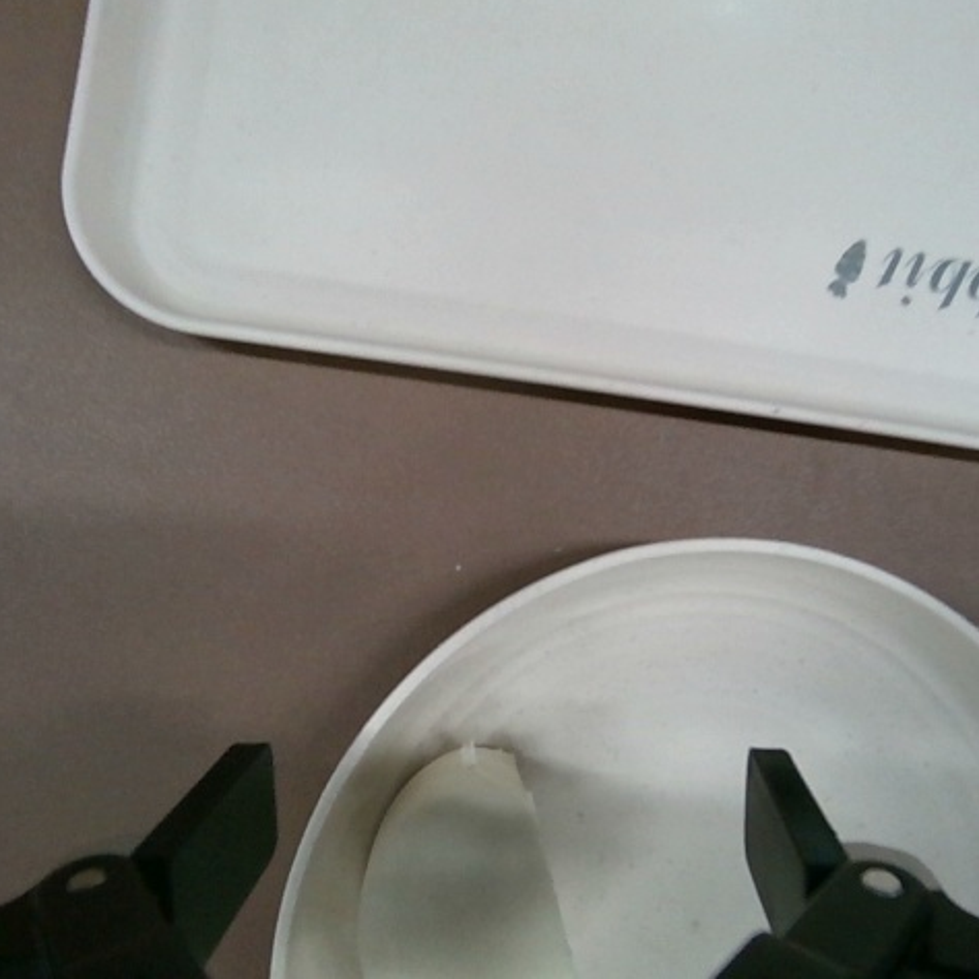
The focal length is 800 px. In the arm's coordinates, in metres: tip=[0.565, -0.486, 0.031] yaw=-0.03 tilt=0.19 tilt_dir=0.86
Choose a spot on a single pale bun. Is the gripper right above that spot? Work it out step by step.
Single pale bun: at (461, 868)
Where the gripper would land: (506, 778)
Error right in the picture: about -0.011 m
Error up in the picture: about -0.013 m
Picture right, in the arm's axes = (cos(yaw), sin(yaw)) = (cos(-0.03), sin(-0.03)) = (1.000, -0.030)
Picture up, in the arm's axes = (-sin(yaw), cos(yaw)) = (0.030, 1.000)
Move = error right * picture right + error up * picture up = -0.011 * (1.000, -0.030) + (-0.013) * (0.030, 1.000) = (-0.011, -0.013) m
New position = tip + move = (0.565, -0.486) + (-0.011, -0.013) = (0.554, -0.499) m
Length of the move = sqrt((-0.011)^2 + (-0.013)^2) = 0.017 m
Lined up (within 0.02 m)? 0.017 < 0.02, so yes
